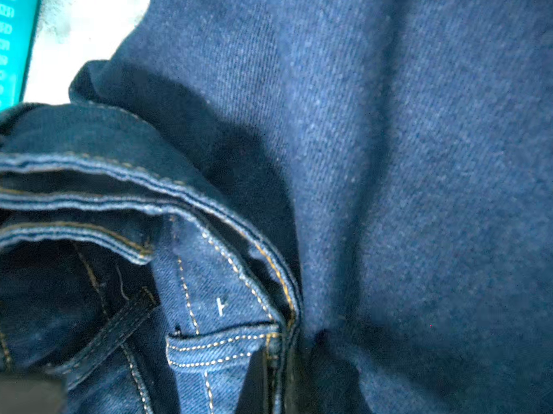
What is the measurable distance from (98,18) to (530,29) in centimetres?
20.9

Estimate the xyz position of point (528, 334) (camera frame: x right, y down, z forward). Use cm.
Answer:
(6.6, 3.1, 7.4)

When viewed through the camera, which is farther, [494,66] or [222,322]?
[222,322]

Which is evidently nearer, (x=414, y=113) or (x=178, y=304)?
(x=414, y=113)

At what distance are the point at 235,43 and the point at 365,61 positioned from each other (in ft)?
0.14

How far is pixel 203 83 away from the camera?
0.304ft

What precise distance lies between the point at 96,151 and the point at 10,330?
7.1 centimetres

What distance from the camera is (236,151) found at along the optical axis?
9.7 centimetres

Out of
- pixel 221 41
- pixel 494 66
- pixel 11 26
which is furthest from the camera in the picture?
pixel 11 26

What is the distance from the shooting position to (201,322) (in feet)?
0.32

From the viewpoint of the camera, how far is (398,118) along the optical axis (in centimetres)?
7.4

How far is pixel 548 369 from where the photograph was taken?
0.07m

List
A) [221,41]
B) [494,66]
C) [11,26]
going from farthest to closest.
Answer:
[11,26]
[221,41]
[494,66]

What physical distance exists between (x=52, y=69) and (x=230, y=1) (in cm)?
18.7

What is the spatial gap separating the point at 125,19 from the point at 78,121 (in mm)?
110

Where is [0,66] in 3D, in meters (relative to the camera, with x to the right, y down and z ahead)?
(-0.204, -0.097, 0.198)

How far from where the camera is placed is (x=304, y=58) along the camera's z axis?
72mm

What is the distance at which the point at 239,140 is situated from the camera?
0.10 meters

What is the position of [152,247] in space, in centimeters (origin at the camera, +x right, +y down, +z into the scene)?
(-4.3, 1.3, 9.4)

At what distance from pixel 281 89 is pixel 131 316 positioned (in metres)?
0.10

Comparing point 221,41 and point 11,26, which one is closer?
point 221,41

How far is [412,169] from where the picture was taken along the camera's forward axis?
0.249 ft

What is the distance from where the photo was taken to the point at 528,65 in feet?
0.22
